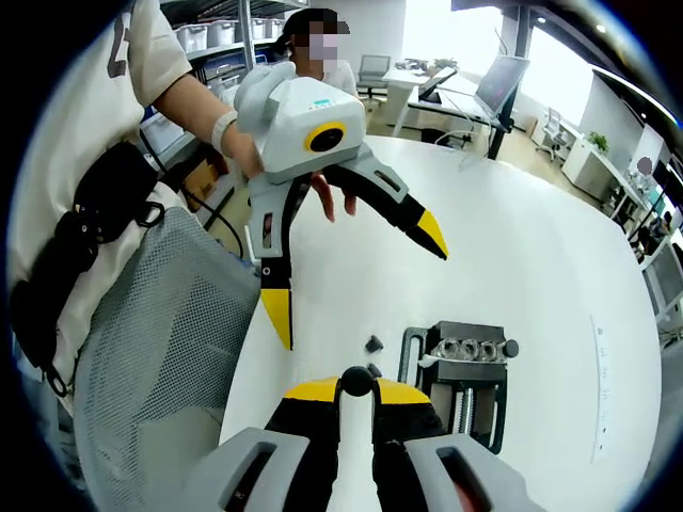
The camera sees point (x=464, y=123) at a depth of 2099 mm.
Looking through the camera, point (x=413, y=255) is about 311 mm away.
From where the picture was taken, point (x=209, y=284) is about 233 mm away.
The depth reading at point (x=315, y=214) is 358 mm.
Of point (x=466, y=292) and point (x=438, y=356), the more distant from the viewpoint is point (x=466, y=292).
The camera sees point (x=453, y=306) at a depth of 266 mm.
